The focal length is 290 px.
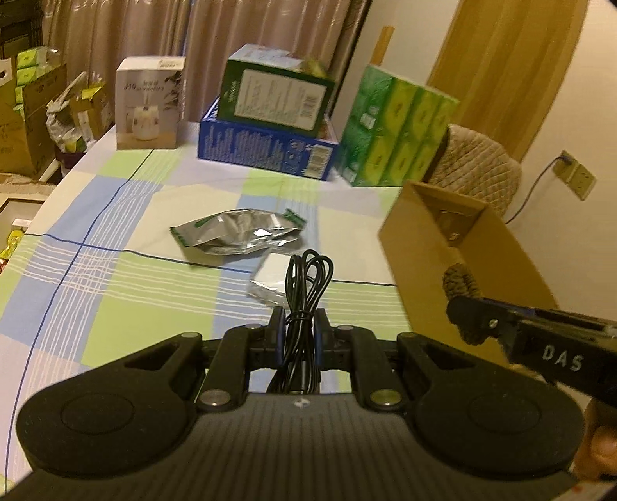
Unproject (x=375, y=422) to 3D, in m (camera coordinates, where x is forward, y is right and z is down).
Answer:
(0.053, 0.014, 0.036)

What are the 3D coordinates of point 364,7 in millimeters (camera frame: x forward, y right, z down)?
(1028, 282, -1172)

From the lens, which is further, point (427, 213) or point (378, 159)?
point (378, 159)

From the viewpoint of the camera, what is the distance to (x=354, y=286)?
0.432 metres

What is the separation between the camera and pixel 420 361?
2.96 inches

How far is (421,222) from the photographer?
396 millimetres

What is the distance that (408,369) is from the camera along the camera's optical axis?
0.264ft

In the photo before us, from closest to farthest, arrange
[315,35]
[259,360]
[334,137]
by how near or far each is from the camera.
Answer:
[259,360]
[334,137]
[315,35]

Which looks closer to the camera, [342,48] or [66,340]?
[66,340]

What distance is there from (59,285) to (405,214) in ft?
1.696

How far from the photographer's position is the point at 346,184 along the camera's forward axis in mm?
633

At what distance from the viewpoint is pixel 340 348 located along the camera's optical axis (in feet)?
0.319

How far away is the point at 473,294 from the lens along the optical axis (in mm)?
167

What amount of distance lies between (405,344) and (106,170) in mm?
574

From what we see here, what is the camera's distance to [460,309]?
167 millimetres

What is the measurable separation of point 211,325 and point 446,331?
28.3 cm

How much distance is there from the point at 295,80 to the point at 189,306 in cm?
40.7

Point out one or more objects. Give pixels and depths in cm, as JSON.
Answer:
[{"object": "curtain", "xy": [152, 31], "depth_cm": 100.2}, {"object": "bench", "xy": [113, 278], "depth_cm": 31.4}]
